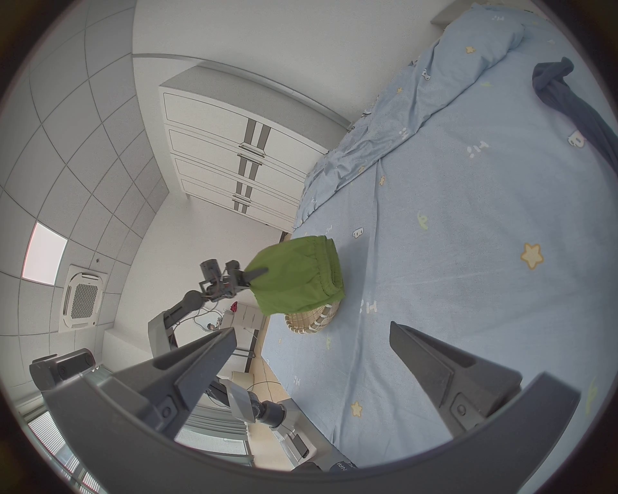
From where the camera is, is the spot at pixel (x=160, y=261) the more distant one compared to the spot at pixel (x=236, y=158)? (Y/N)
Y

Which has more distance from the camera: the spot at pixel (x=357, y=161) or the spot at pixel (x=207, y=145)?
spot at pixel (x=207, y=145)

How far apart are the spot at pixel (x=357, y=161) and the spot at pixel (x=191, y=157) in real space, point to point in meters? Digits only.
1.73

